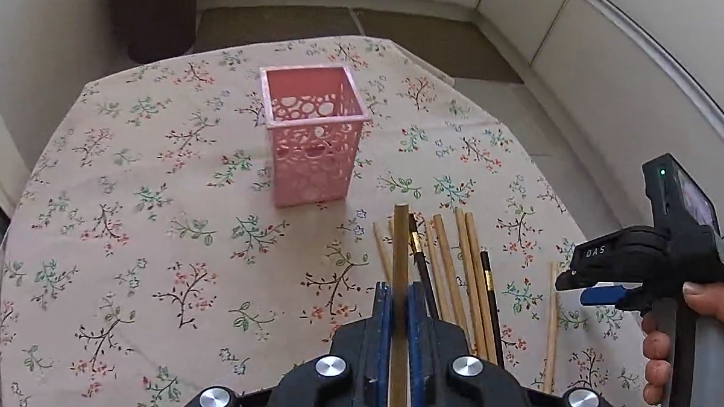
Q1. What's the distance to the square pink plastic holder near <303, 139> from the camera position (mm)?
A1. roughly 266 millimeters

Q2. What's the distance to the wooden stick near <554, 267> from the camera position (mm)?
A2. roughly 361 millimeters

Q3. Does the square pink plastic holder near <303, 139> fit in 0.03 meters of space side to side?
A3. no

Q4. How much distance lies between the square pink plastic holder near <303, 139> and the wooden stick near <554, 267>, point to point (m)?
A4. roughly 0.275 meters

